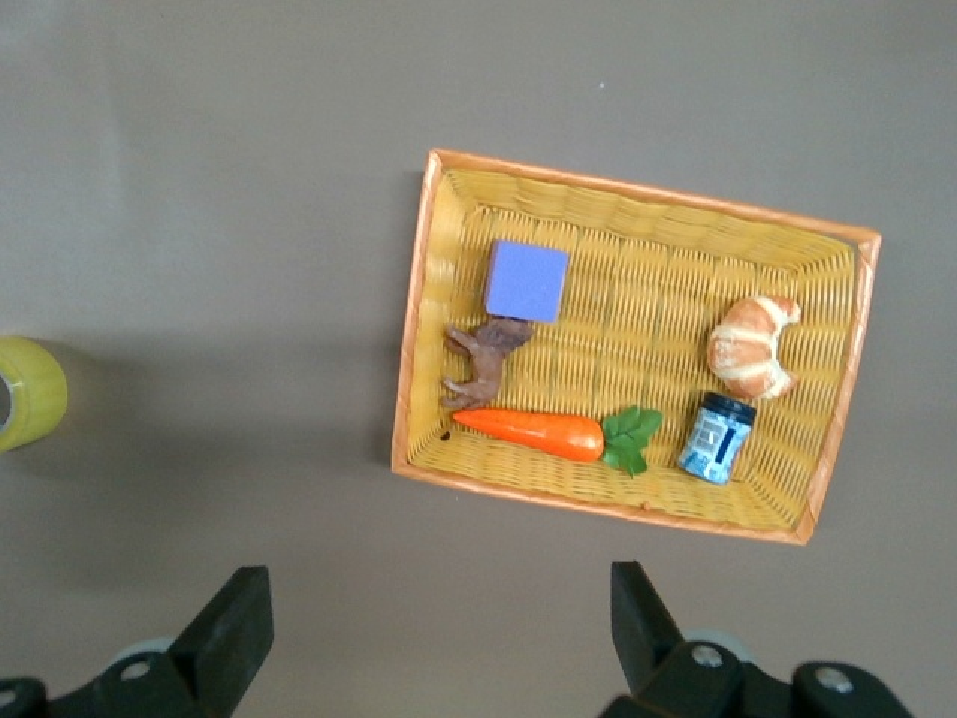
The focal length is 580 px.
The brown toy animal at x=500, y=335 is how far from the camera in m? Tell me briefly. Answer: Around 0.526 m.
I need the width of the yellow basket. In m, please. Tell me briefly. Answer: It's about 0.394 m across.
Width of the purple block greater than 0.09 m? (Y/N) Answer: N.
